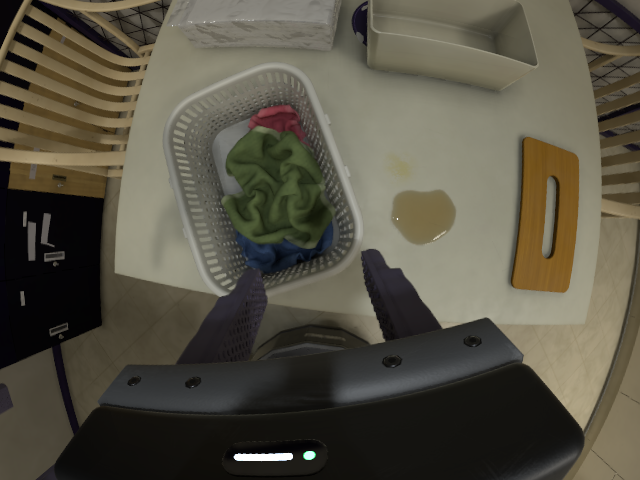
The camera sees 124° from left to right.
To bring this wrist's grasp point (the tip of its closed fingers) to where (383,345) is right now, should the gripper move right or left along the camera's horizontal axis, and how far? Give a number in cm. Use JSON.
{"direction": "right", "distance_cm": 2.0}

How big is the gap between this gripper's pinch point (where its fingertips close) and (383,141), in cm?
25.1

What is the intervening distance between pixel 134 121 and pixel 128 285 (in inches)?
42.53

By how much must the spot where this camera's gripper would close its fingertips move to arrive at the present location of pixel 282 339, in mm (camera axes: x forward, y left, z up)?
(802, 126, -322)

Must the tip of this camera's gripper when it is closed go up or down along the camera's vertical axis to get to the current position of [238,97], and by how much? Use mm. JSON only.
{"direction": "up", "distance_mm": 189}

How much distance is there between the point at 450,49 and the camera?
271mm

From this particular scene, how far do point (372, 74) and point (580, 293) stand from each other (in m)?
0.483

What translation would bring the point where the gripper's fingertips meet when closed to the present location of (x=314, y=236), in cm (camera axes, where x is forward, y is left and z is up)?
(14.1, 0.2, 2.7)

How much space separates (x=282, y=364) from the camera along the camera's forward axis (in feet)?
0.230

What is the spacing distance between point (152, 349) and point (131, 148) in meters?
1.159

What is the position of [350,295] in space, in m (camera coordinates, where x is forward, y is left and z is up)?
(0.376, -0.039, -0.071)

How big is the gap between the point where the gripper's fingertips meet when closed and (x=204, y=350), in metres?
0.096

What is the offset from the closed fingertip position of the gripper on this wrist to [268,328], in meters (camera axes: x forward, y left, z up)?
(0.969, 0.204, -0.335)

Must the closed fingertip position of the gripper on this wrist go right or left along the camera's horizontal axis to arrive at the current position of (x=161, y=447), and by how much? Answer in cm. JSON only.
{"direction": "left", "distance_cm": 2.8}

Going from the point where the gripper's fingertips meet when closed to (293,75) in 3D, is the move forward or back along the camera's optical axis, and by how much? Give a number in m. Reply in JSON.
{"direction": "forward", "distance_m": 0.090}

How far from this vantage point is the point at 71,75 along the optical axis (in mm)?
544

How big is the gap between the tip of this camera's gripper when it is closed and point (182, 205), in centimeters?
17.8

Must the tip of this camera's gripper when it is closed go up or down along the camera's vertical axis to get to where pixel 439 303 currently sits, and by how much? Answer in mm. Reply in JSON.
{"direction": "down", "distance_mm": 62}

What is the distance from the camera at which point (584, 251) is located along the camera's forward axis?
35.3cm

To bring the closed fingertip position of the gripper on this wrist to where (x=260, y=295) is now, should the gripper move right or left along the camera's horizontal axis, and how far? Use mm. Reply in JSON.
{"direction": "left", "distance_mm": 31}
